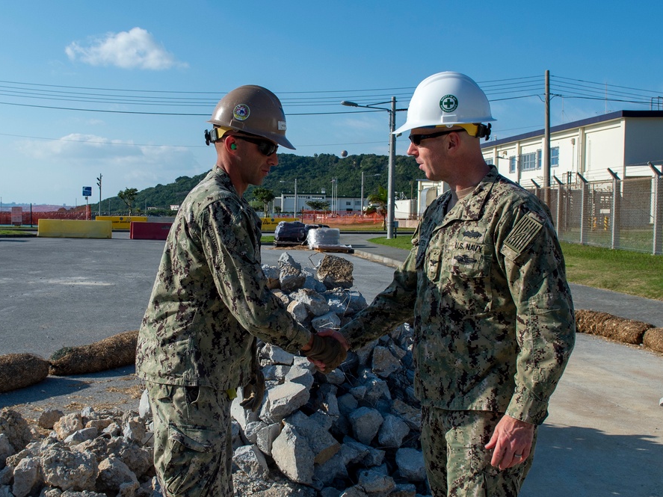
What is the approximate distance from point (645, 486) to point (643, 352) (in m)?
4.83

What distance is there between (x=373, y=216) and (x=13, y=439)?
2656 inches

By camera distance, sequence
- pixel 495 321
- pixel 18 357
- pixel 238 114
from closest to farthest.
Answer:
pixel 495 321, pixel 238 114, pixel 18 357

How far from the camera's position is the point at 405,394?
208 inches

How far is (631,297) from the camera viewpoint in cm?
1301

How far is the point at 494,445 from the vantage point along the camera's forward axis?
92.1 inches

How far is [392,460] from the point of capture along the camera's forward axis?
14.5 ft

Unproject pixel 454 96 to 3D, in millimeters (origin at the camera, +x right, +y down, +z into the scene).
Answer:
(538, -669, 2713)

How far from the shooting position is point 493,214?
96.9 inches

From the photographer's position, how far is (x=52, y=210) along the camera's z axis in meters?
63.9

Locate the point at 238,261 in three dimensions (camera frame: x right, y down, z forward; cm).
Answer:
(-38, 5, 254)

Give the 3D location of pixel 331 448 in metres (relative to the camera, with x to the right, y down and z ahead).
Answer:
(0.00, 1.32, 4.09)

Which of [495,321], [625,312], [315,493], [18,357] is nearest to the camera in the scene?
[495,321]

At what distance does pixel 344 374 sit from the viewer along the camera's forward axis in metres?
5.11

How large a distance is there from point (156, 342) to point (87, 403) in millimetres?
3996

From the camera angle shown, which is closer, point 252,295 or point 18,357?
point 252,295

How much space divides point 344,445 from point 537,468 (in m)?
1.56

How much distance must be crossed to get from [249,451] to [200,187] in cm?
197

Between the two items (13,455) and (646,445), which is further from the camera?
(646,445)

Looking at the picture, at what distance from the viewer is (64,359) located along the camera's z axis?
23.5 feet

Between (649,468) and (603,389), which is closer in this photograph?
(649,468)

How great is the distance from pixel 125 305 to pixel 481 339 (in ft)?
33.6

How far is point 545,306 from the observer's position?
225 cm
